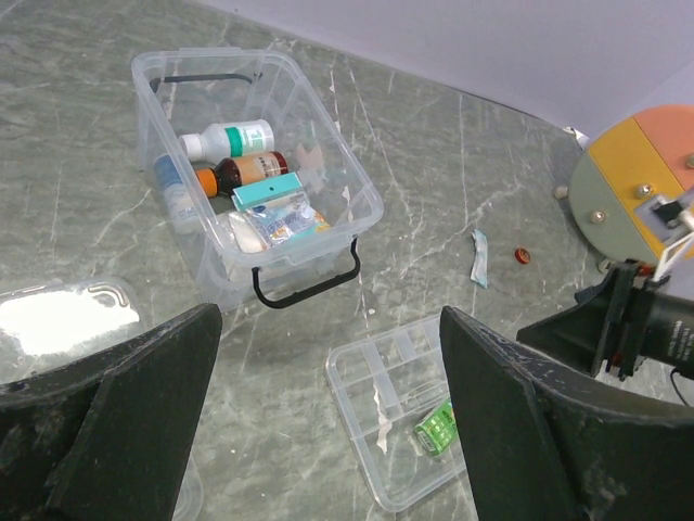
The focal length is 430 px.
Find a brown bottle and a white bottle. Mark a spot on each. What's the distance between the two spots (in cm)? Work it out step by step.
Brown bottle: at (234, 173), depth ≈ 44.2 cm
White bottle: at (222, 140), depth ≈ 45.6 cm
Difference in the image plane ≈ 4.2 cm
Depth difference = 45.6 - 44.2 = 1.4 cm
Total distance = √(difference in the image plane² + depth difference²) = √(4.2² + 1.4²) = 4.4 cm
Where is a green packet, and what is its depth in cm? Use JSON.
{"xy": [435, 431], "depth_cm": 43.2}
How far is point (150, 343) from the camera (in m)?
0.104
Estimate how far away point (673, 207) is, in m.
0.332
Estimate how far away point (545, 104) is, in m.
0.887
